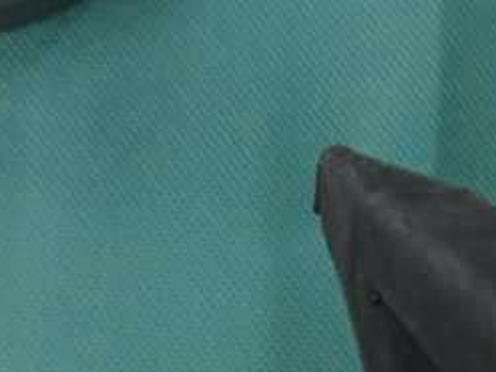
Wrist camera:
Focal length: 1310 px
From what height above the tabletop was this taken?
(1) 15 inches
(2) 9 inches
(2) 9 inches
